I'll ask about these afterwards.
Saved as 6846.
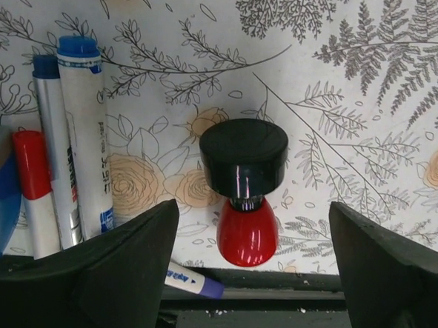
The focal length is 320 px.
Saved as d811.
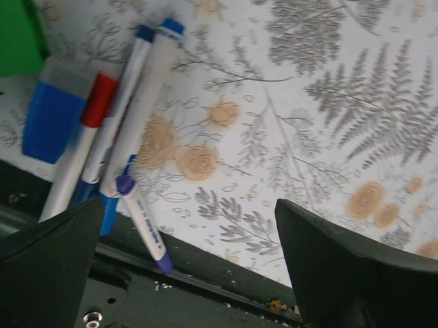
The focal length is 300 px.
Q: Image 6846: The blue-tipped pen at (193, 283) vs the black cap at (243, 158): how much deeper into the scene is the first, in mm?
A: 84
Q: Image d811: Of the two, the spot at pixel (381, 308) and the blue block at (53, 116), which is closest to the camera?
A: spot at pixel (381, 308)
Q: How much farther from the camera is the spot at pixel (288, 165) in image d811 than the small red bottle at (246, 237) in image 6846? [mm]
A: 77
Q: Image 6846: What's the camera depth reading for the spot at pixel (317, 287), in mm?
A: 255
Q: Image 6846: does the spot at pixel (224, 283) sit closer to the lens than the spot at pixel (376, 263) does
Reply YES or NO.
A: NO
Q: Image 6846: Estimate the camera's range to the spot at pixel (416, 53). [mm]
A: 162
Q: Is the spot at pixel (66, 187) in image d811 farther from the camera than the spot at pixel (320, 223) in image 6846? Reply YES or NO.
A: NO
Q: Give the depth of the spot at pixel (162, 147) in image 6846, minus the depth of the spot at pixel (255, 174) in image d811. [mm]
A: -67
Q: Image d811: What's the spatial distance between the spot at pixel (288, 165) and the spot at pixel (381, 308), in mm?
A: 177
